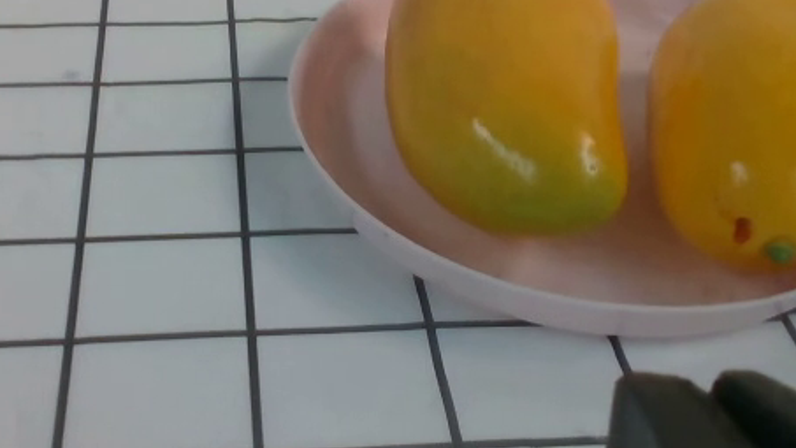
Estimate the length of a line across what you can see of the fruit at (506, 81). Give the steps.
Physical size ~ 6.4 cm
Edge pixels: (388, 90), (617, 73)
Size in the image = sqrt((617 - 388)**2 + (90 - 73)**2) = 230 px
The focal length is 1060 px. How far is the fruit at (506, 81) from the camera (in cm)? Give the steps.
Distance from the camera = focal length * physical size / size in the image = 1060 * 6.4 / 230 = 29.5 cm
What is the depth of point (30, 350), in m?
0.281
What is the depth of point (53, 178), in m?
0.334
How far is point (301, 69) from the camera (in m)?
0.347
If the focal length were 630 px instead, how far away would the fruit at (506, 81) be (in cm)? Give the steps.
Distance from the camera = focal length * physical size / size in the image = 630 * 6.4 / 230 = 17.5 cm
